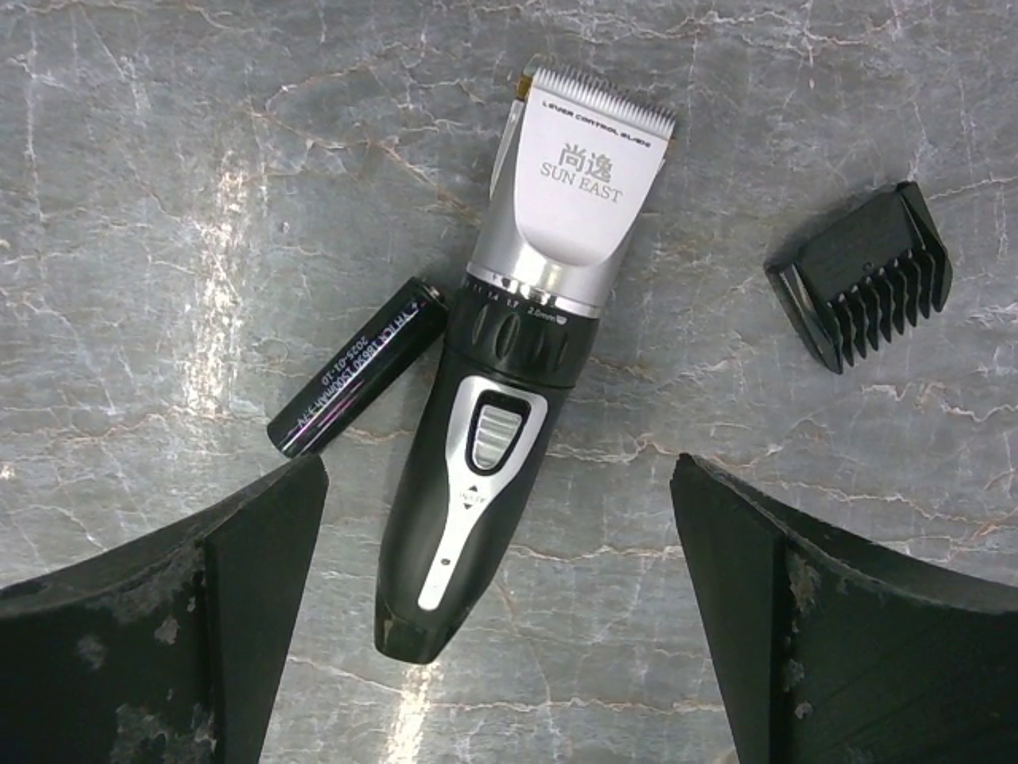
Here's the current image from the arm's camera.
1. Pick the object that is smaller in real life, the clipper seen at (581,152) or the battery.
(A) the battery
(B) the clipper
(A)
2. Which way, left or right, should the clipper be dragged across the image to reach the battery?
(A) left
(B) right
(A)
3. Down or up: in the picture, where is the battery compared with the clipper?
(A) down
(B) up
(A)
4. To get the small black ribbed comb attachment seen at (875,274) over to the clipper, would it have to go right or left in the image?
(A) left
(B) right
(A)
5. Given the clipper, is the small black ribbed comb attachment down or up from it in the picture?
(A) up
(B) down
(B)
